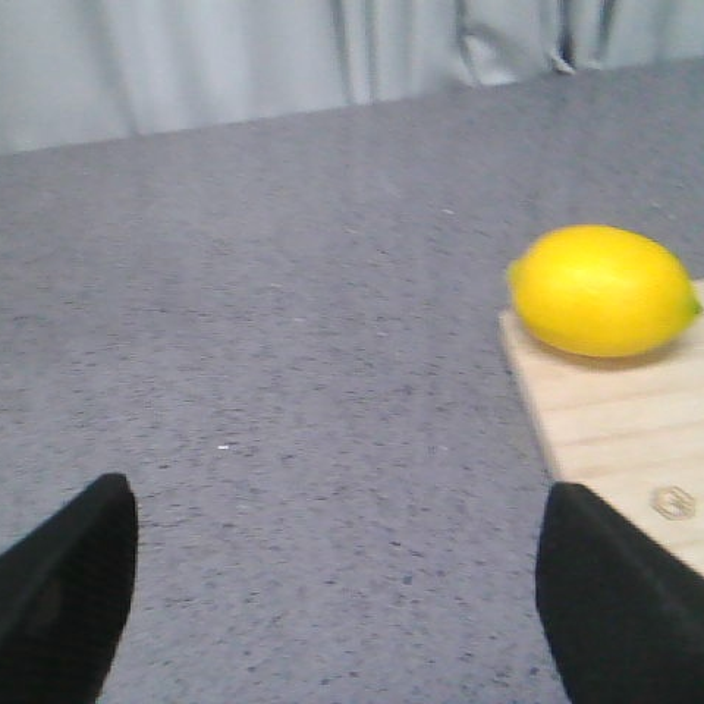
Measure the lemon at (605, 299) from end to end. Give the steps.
Actual size ≈ 7.0 cm
Edge pixels: (569, 227), (633, 354)
Apparent size = √((633 - 569)² + (354 - 227)²) = 142 px
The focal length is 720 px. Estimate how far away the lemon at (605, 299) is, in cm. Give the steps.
Distance from the camera = focal length · actual size / apparent size = 720 · 7.0 / 142 = 35.5 cm
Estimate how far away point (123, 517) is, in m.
0.103
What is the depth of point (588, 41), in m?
0.647
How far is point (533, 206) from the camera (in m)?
0.516
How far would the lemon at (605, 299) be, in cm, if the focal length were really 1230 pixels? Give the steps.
Distance from the camera = focal length · actual size / apparent size = 1230 · 7.0 / 142 = 60.6 cm
